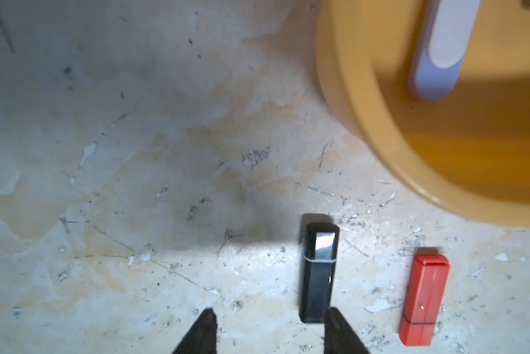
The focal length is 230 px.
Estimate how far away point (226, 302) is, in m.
0.14
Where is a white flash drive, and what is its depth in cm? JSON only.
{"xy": [444, 40], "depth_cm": 9.7}
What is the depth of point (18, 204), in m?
0.12
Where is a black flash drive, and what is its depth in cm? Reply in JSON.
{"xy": [317, 276], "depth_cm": 12.5}
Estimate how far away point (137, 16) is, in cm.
10.0
